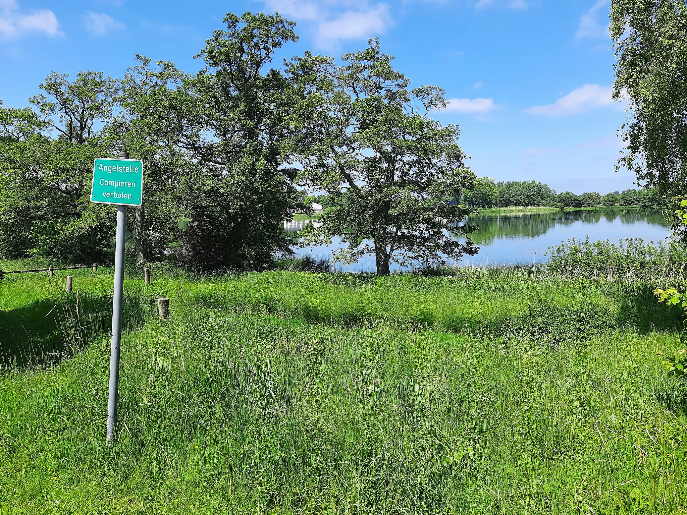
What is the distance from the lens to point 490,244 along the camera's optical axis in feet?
127

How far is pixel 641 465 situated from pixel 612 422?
75 centimetres

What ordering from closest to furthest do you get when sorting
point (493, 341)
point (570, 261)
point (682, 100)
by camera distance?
point (493, 341) < point (682, 100) < point (570, 261)

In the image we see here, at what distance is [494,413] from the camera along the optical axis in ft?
13.9

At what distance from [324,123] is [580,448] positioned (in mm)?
15267

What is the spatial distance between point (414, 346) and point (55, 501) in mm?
5250

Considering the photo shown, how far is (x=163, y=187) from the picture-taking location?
60.5ft

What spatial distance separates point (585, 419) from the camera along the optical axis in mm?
4129

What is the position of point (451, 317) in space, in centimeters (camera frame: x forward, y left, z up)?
(1001, -280, -155)

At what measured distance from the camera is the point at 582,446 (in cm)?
360

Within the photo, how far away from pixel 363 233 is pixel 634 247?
11591mm

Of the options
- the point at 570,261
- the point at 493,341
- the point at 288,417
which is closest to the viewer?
the point at 288,417

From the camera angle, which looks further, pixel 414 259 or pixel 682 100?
pixel 414 259

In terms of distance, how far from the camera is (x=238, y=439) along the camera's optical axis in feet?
12.5

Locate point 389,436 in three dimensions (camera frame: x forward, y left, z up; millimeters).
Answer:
(3770, -450, -1748)

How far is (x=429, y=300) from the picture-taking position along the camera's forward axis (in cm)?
1102

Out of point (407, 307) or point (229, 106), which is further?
point (229, 106)

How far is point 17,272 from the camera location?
44.1 feet

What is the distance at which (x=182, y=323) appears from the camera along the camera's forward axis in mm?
6496

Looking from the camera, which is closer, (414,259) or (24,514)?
(24,514)

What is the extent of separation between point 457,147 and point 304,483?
1503 centimetres

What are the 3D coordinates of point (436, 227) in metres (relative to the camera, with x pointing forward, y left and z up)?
(16.97, -4.11, 1.32)

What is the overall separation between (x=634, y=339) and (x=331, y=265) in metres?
17.5
